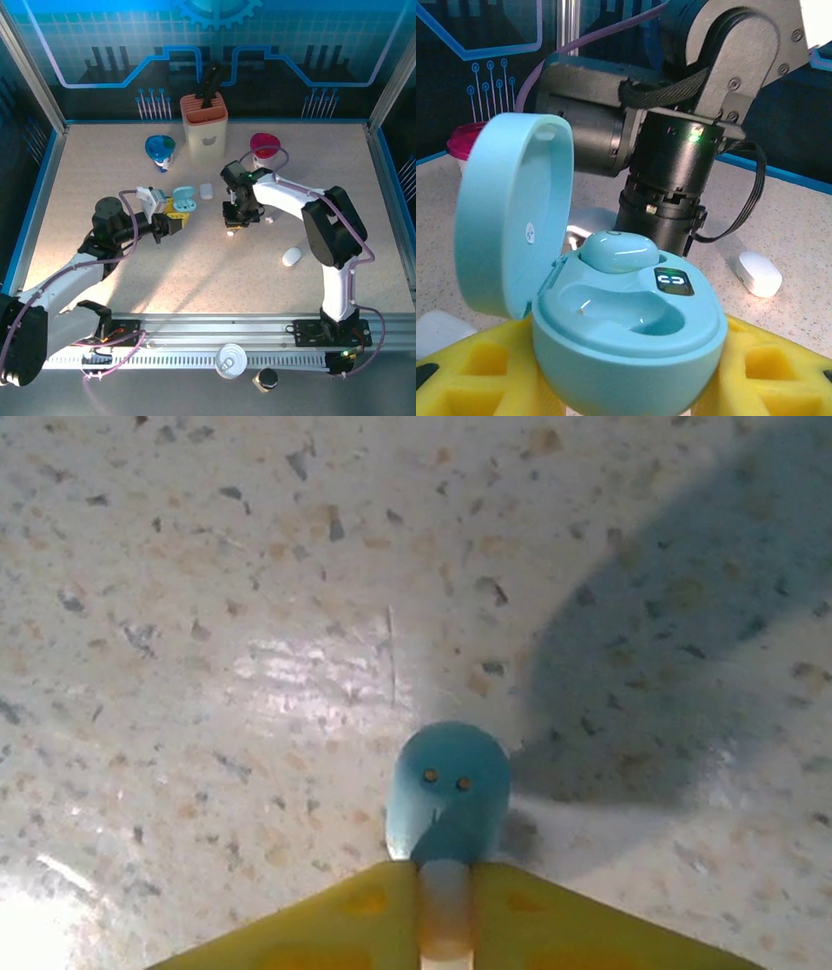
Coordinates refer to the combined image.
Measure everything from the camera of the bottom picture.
the pale blue earbud at (447, 790) width across ... 1.5 cm
